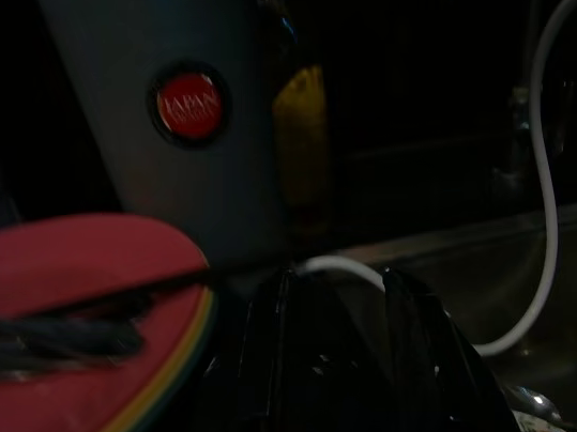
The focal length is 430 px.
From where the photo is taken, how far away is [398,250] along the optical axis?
1.452ft

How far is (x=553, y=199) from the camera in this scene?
0.446 meters

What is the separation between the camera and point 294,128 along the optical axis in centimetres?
43.3

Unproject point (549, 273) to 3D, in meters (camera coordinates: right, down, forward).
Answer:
(0.287, 0.063, 0.456)

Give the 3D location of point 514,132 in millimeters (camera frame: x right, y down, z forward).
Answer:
(259, -96, 483)

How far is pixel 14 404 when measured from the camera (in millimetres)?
165

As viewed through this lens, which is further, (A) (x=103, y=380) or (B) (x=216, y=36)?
(B) (x=216, y=36)

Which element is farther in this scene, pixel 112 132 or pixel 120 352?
pixel 112 132

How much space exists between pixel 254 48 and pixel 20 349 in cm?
20.0

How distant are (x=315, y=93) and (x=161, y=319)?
0.297 meters

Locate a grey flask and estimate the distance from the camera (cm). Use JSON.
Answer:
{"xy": [168, 116], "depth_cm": 25.0}

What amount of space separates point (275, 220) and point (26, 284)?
16.0 centimetres

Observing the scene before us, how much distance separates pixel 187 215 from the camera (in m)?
0.282

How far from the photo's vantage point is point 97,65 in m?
0.242

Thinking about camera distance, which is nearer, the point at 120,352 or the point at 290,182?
the point at 120,352

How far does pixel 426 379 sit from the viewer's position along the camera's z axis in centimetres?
7.3

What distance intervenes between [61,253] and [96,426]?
6.15 inches

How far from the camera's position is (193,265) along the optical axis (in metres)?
0.223
